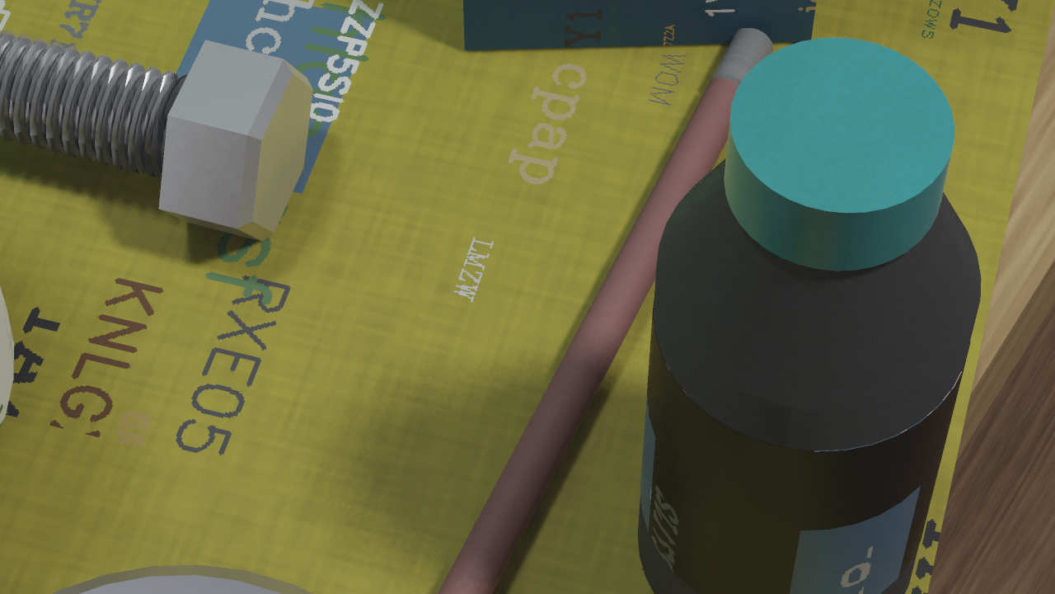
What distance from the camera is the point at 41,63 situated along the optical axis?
46.7 cm

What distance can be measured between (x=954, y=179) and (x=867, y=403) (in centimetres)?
13.0

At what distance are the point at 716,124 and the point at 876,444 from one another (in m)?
0.122

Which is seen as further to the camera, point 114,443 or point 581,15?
point 581,15

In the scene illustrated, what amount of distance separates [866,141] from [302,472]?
0.141 meters

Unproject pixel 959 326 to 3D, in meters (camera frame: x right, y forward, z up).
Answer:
(0.061, 0.366, -0.004)

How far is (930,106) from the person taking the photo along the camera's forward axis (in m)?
0.349

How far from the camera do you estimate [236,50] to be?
0.460 m

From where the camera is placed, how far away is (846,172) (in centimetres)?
34.2

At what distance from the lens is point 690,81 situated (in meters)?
0.496

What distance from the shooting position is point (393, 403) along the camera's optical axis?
0.455 meters

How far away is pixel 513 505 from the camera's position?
434mm

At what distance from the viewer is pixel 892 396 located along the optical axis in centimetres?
36.3

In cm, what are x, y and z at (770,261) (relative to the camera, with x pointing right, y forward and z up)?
(3.3, 35.3, 0.5)

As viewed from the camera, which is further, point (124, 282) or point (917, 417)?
point (124, 282)

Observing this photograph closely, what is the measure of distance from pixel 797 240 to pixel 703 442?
47 mm

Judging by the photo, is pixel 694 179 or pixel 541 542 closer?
pixel 541 542
